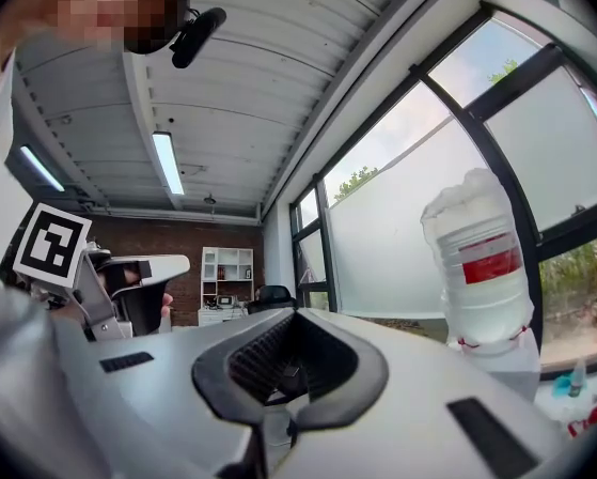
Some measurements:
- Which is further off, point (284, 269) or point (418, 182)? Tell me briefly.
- Point (284, 269), by depth.
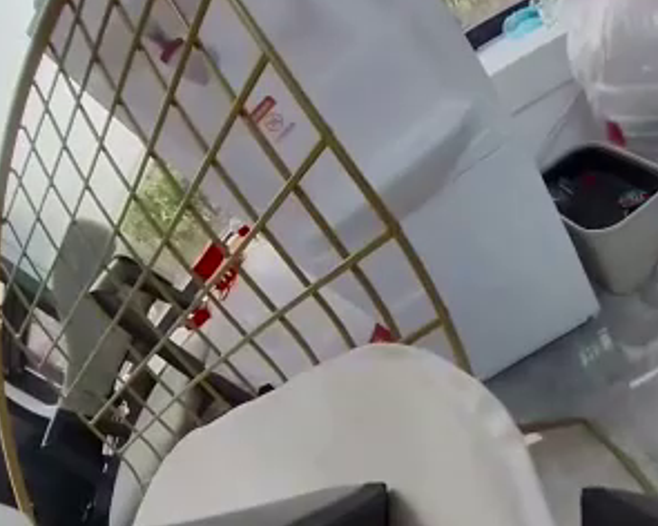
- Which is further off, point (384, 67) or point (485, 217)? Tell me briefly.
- Point (485, 217), by depth.
